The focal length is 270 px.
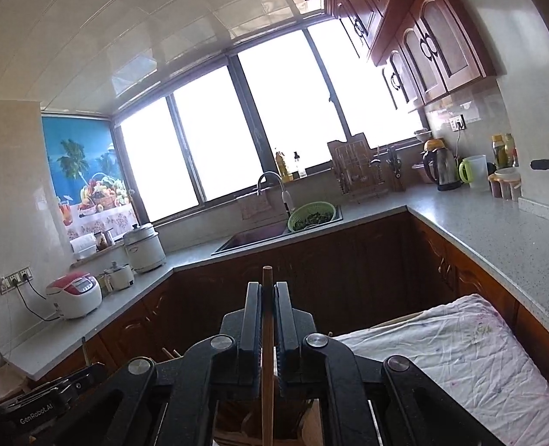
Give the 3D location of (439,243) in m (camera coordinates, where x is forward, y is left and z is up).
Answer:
(0.868, -0.625, -0.078)

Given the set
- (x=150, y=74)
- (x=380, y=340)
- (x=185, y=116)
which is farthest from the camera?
(x=185, y=116)

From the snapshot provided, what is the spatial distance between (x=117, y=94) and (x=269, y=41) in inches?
55.76

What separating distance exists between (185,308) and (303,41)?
219.7 cm

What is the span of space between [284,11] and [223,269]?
1.883 meters

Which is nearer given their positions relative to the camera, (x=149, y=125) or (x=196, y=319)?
(x=196, y=319)

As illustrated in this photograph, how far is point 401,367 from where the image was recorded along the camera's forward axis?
0.209 ft

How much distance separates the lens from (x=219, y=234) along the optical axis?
2.091 meters

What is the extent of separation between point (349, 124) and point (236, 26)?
1154 millimetres

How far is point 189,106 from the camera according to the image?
211.4cm

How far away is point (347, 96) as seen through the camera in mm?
1848

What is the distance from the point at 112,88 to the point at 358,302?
7.948 feet

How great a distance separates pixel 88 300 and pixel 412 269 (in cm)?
169.7

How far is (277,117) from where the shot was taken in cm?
199.6

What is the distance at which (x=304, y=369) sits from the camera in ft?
0.242

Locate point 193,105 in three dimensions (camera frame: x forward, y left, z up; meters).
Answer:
(2.105, 0.706, 1.033)

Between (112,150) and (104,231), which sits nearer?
(104,231)

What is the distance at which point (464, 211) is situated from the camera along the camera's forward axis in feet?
2.745

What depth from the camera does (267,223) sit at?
6.410 ft

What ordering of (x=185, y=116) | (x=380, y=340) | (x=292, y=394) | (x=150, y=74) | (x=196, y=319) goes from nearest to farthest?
(x=292, y=394)
(x=380, y=340)
(x=196, y=319)
(x=150, y=74)
(x=185, y=116)

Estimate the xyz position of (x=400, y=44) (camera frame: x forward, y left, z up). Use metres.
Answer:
(1.051, -0.670, 0.930)

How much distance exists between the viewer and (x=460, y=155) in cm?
134.6
